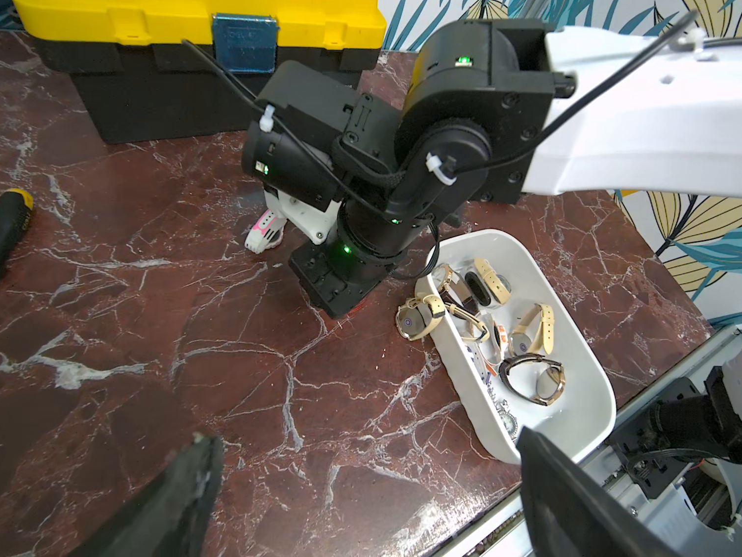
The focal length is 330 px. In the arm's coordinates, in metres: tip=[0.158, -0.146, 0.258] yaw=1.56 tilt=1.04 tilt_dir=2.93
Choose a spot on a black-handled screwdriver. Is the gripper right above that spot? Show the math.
Black-handled screwdriver: pixel (9, 214)
Going straight down, the gripper lands at: (279, 463)
Gap right in the picture ≈ -0.275 m
Gap up in the picture ≈ 0.190 m
Picture right, in the arm's axes = (cos(yaw), sin(yaw)) = (cos(1.56), sin(1.56)) = (0.011, 1.000)
Picture up, in the arm's axes = (-sin(yaw), cos(yaw)) = (-1.000, 0.011)
Move = gap right × picture right + gap up × picture up = -0.275 × (0.011, 1.000) + 0.190 × (-1.000, 0.011) = (-0.193, -0.273) m
Target = tip + move = (0.158, -0.146) + (-0.193, -0.273) = (-0.035, -0.419) m
Length of the move = √((-0.193)² + (-0.273)²) = 0.334 m
Lined up (within 0.02 m)? 0.334 ≥ 0.02, so no
